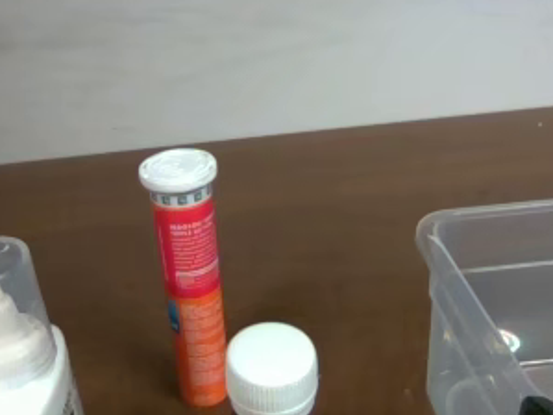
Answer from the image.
closest between pixel column 206, row 36 and pixel column 346, row 295 ... pixel column 346, row 295
pixel column 442, row 75 depth (inches) ... 25.4
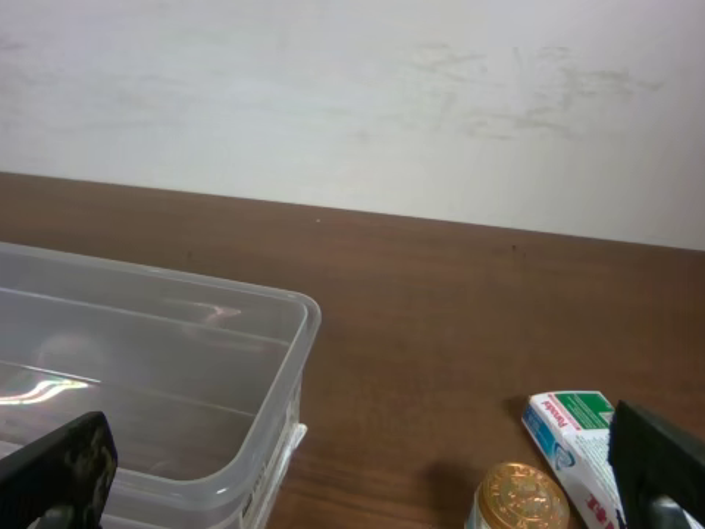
pixel column 542, row 141 depth (inches) ... 22.5
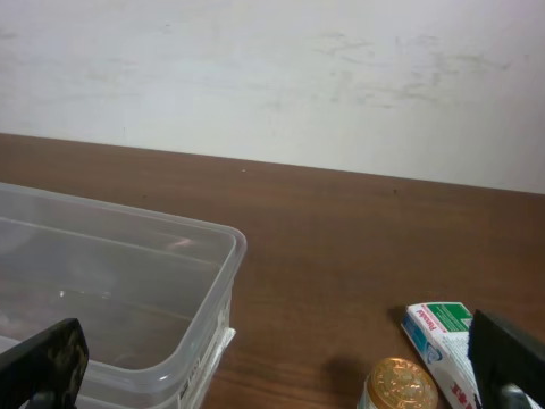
pixel column 487, row 120 depth (inches) ... 22.4
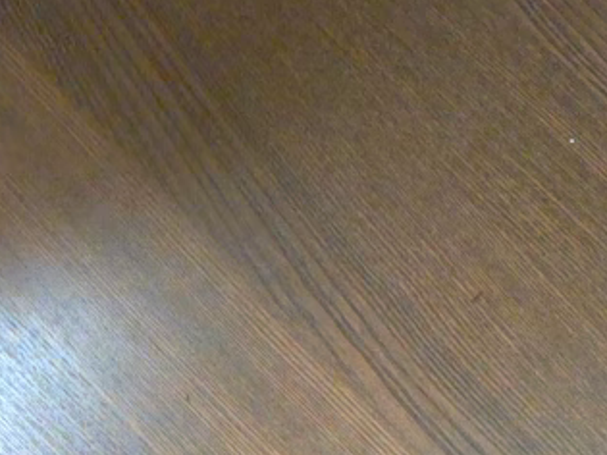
pixel column 538, row 189 depth (inches) ... 10.6
